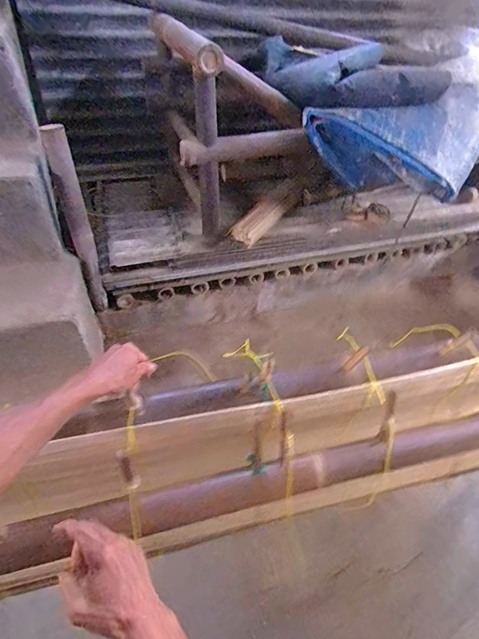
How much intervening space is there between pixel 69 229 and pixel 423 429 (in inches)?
47.82

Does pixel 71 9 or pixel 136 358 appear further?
pixel 71 9

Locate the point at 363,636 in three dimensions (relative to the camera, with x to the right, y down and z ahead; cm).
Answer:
(35.6, 90.9, 105.8)

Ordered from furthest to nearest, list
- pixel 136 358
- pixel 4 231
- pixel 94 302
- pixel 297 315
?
pixel 297 315 > pixel 94 302 > pixel 4 231 > pixel 136 358

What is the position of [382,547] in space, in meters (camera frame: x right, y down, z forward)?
(0.456, 0.726, 1.179)

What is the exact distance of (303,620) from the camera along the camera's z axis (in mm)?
1072

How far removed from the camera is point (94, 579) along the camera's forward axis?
34.2 centimetres

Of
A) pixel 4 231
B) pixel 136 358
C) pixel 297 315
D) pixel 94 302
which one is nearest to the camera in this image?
pixel 136 358

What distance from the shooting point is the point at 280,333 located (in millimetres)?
1832

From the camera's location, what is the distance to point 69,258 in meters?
1.34

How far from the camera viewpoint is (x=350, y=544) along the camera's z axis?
1166mm

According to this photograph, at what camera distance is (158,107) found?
1723 mm

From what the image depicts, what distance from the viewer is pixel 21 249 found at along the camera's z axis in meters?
1.23

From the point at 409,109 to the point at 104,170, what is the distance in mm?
1302

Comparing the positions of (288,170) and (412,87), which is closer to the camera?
(412,87)

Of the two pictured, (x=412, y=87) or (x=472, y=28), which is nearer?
(x=412, y=87)

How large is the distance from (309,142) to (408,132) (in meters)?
0.34

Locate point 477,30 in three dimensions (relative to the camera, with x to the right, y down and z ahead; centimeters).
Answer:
(124.4, -151.0, 193.1)

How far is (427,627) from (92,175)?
208.6cm

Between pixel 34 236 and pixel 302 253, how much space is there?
1045mm

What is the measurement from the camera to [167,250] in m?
1.43

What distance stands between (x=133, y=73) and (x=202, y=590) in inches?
76.81

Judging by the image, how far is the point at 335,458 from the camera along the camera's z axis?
0.49 m
